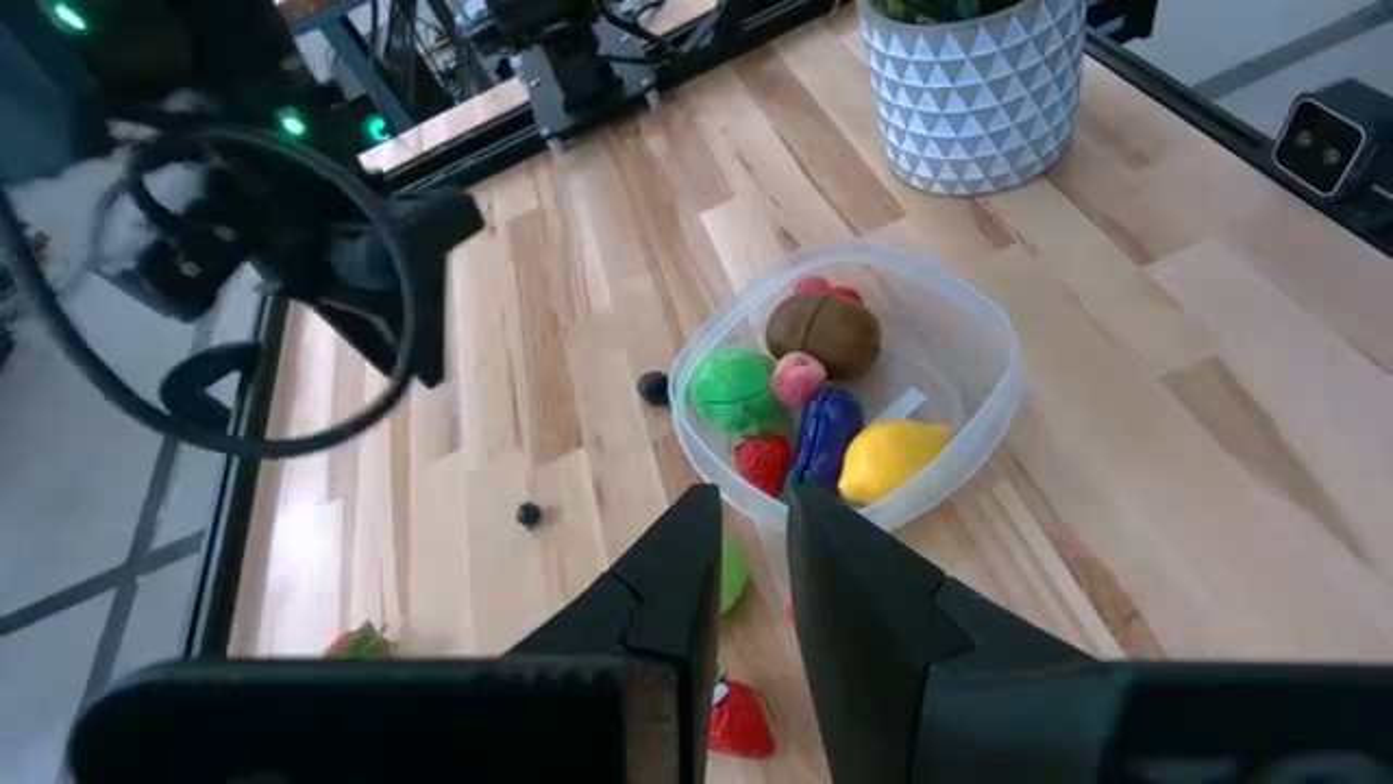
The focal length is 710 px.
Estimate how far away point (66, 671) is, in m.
1.732
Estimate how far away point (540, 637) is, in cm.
6.2
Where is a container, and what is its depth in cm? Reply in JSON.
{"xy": [945, 380], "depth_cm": 40.5}
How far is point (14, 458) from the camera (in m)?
2.395
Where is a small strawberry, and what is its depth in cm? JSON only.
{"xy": [743, 737], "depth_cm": 31.4}
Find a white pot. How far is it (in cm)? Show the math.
Location: (974, 79)
Edges: (876, 98), (1078, 98)
Span in the image = 1078 - 876 = 202 px
True span: about 12.4 cm
Distance from the camera = focal length * true span / span in the image = 710 * 12.4 / 202 = 43.6 cm
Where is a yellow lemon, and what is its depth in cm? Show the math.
Location: (897, 445)
Edges: (867, 425), (909, 478)
Span in the image = sqrt((909 - 867)^2 + (478 - 425)^2) = 68 px
True span: about 3.3 cm
Distance from the camera = focal length * true span / span in the image = 710 * 3.3 / 68 = 34.5 cm
